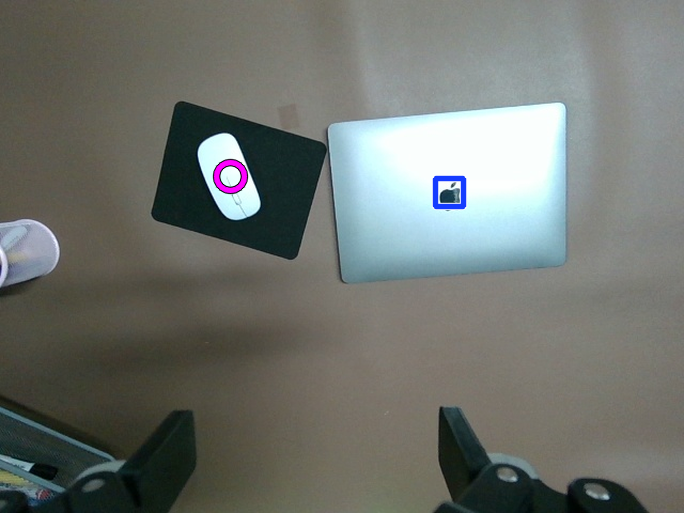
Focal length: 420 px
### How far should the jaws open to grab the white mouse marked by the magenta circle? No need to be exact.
6 cm

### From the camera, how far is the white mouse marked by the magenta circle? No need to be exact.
53 cm

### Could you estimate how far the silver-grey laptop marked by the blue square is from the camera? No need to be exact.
54 cm

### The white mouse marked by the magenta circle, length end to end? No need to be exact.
11 cm

